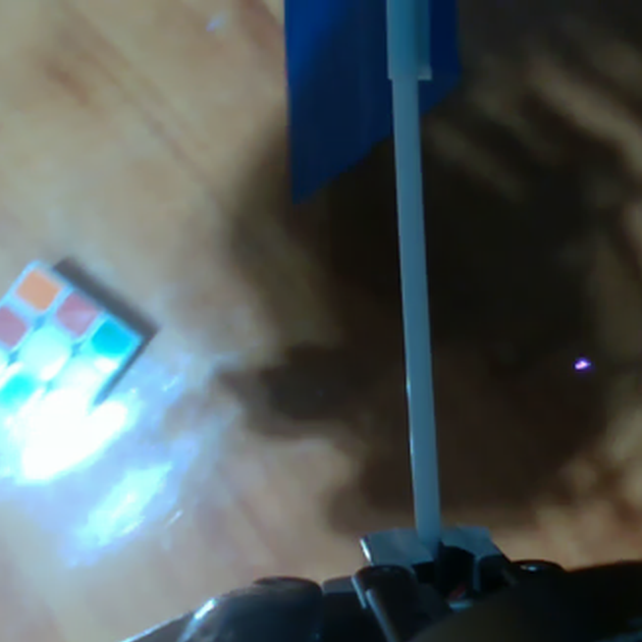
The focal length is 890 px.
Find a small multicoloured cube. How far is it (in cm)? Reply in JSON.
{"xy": [53, 342], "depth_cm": 36.5}
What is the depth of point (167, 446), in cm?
42.7
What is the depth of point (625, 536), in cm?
45.2
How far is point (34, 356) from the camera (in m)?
0.365
